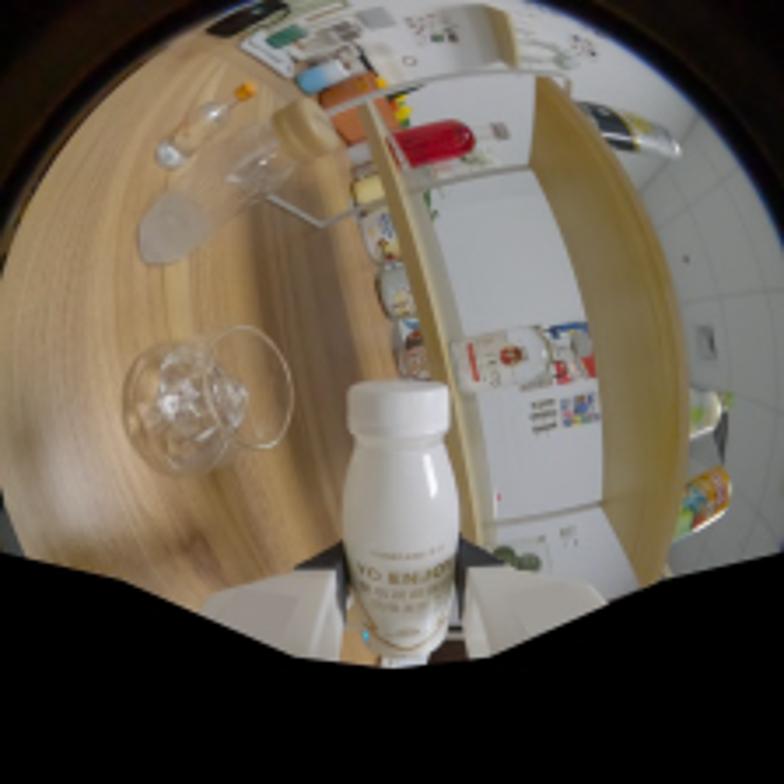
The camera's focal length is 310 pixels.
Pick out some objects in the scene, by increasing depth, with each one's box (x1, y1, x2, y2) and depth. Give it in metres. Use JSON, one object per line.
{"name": "clear glass cup", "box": [122, 326, 294, 476], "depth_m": 0.115}
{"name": "red bottle", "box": [392, 119, 476, 168], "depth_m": 0.170}
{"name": "small glass jar", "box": [360, 206, 399, 262], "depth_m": 0.548}
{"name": "small glass jar", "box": [378, 259, 416, 318], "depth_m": 0.577}
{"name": "small glass jar", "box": [392, 318, 430, 382], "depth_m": 0.590}

